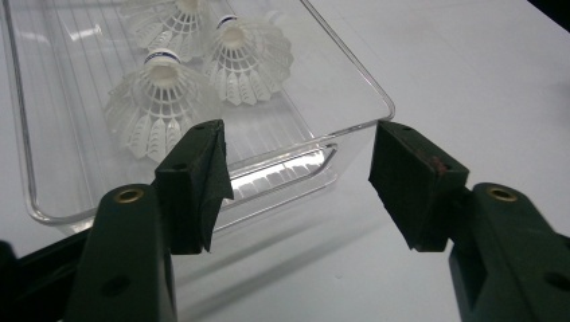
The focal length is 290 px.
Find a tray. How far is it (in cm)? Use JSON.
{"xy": [296, 136], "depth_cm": 22.4}
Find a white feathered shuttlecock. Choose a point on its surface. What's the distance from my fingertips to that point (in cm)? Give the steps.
Where the fingertips would meet: pixel (298, 148), depth ≈ 10.8 cm
White feathered shuttlecock: pixel (248, 58), depth ≈ 23.8 cm
Ahead = object depth - fingertip depth = 23.8 - 10.8 = 13.0 cm
Right of the fingertips ≈ -3.5 cm
Down from the fingertips ≈ -8.0 cm
Straight-line distance = √(ahead² + right² + down²) = √(13.0² + (-3.5)² + (-8.0)²) = 15.7 cm
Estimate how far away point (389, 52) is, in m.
0.32
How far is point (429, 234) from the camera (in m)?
0.09
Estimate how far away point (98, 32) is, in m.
0.23
